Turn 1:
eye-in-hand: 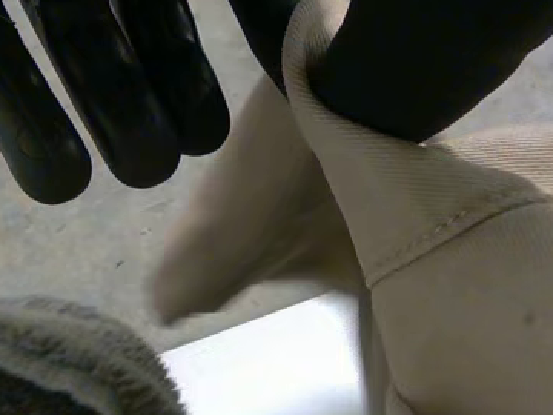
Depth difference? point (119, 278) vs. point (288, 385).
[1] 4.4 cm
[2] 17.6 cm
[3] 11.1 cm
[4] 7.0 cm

3

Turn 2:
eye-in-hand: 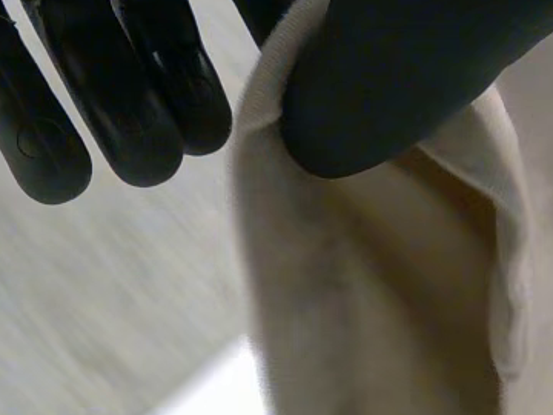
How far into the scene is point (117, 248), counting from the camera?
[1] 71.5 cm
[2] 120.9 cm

1

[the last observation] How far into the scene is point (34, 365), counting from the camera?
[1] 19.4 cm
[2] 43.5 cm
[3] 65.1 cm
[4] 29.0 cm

3

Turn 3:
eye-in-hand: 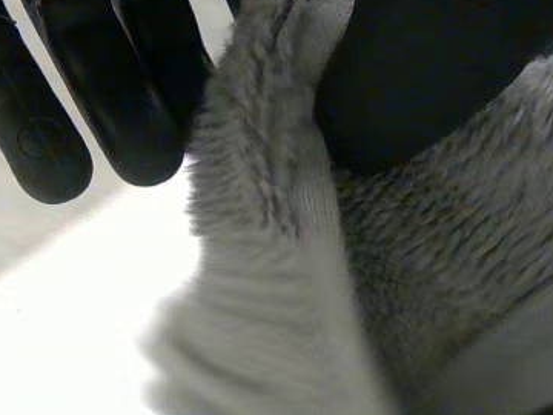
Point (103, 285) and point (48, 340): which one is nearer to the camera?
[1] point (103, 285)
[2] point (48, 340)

2

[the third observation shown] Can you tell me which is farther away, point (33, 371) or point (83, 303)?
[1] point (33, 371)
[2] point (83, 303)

2

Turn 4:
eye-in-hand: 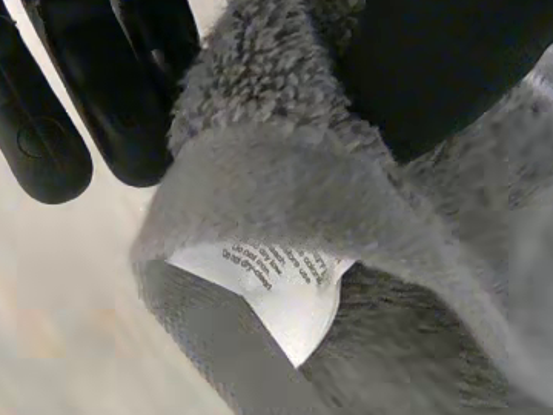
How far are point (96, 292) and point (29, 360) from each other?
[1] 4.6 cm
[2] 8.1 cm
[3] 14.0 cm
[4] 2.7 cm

2

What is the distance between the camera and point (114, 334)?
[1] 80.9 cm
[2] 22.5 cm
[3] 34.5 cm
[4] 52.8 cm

4

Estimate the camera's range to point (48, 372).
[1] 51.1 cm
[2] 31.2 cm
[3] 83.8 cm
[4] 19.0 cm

1

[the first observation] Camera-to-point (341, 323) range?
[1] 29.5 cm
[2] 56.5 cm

2

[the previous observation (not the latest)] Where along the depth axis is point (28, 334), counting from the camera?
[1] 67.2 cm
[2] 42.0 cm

2

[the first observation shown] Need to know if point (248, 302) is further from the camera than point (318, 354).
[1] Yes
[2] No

1

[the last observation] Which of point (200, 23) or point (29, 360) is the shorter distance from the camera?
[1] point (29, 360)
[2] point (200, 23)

1

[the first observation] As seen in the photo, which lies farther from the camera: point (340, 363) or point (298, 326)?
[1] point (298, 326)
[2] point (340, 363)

1

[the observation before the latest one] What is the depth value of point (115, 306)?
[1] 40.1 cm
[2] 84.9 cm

1

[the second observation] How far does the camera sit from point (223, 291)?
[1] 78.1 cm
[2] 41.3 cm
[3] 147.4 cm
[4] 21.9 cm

1

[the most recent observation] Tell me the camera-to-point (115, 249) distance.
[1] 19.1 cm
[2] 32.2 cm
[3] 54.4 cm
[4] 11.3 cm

3

